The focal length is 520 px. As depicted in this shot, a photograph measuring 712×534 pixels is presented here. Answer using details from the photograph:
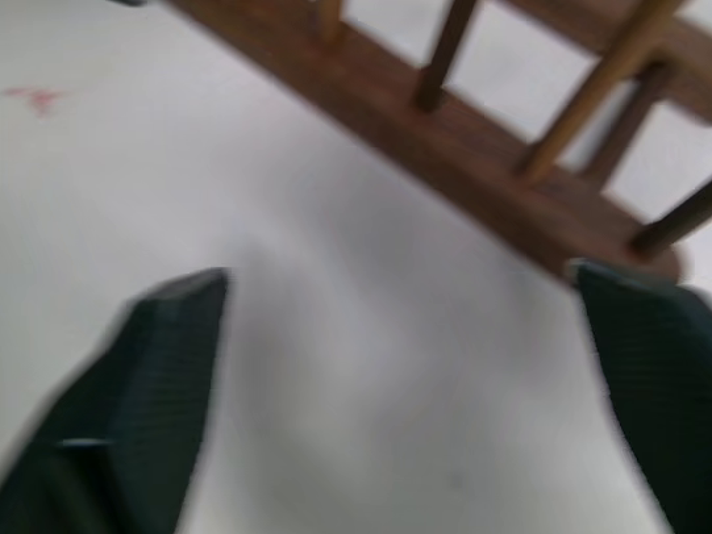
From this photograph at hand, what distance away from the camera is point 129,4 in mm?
179

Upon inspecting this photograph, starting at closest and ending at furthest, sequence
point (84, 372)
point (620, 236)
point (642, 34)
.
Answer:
1. point (84, 372)
2. point (642, 34)
3. point (620, 236)

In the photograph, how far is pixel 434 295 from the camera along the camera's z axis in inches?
5.82

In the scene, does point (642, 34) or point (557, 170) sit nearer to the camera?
point (642, 34)

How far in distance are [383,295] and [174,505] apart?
85mm

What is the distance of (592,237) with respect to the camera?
15.0 centimetres

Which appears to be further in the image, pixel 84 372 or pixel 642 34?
pixel 642 34

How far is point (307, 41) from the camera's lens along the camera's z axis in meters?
0.169

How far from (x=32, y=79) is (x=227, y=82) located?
0.060 m

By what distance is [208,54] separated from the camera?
0.175m

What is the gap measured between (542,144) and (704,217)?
1.71 inches

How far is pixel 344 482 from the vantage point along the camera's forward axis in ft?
0.386

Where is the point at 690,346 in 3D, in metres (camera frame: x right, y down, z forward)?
(0.044, 0.011, 0.069)

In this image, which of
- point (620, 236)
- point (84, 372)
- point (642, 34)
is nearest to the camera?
point (84, 372)

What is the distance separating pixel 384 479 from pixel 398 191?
8.4 centimetres

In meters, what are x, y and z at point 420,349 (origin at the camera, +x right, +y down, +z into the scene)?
(0.017, 0.022, 0.139)

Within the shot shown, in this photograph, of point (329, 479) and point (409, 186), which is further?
point (409, 186)

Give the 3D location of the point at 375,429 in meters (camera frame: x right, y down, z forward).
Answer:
(0.005, 0.039, 0.126)

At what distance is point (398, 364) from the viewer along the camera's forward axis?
136 millimetres

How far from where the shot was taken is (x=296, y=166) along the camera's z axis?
160mm

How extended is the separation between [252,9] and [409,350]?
124 mm

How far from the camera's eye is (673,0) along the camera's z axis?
10.3 cm

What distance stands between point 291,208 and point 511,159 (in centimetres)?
6.9
